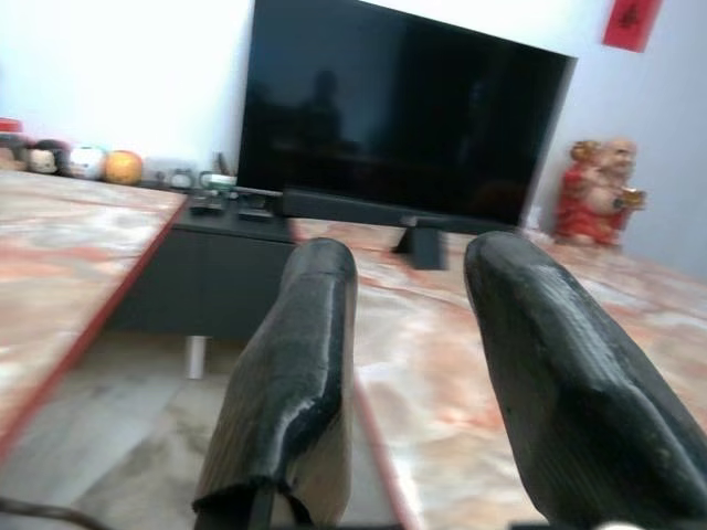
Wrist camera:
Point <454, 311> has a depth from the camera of 565 mm.
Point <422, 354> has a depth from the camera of 451 mm.
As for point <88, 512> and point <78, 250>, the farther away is point <88, 512>.
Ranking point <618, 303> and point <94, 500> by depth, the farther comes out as point <94, 500>.
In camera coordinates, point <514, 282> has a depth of 76 mm.
